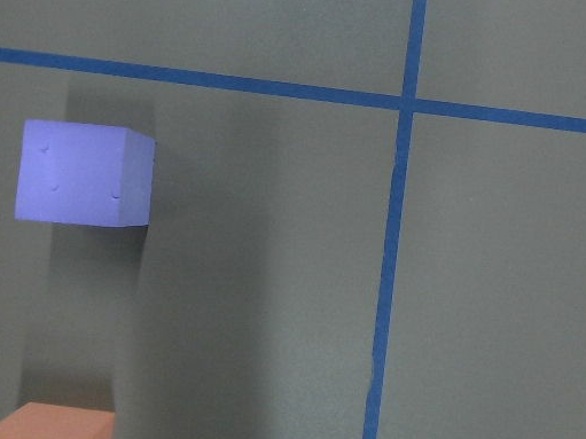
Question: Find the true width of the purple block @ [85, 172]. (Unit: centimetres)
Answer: Maybe 8.1 cm.

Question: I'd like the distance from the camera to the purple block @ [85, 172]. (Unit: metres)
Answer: Somewhere near 0.313 m.

